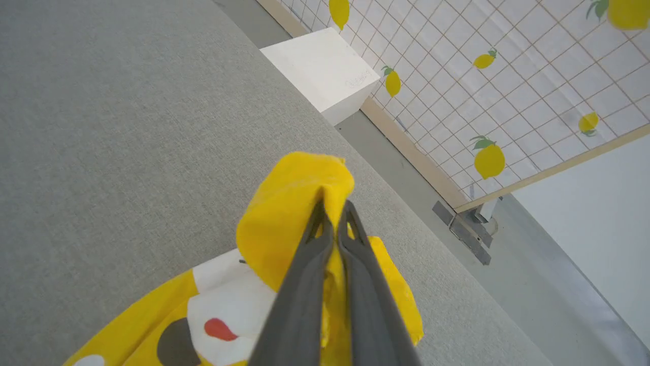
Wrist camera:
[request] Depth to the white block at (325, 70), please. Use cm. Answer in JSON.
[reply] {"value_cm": 66.3}
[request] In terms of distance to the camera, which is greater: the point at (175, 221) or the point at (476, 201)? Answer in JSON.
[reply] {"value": "point at (476, 201)"}
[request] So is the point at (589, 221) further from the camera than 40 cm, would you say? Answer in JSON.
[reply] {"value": true}
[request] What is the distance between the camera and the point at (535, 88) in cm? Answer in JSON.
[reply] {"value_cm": 50.4}
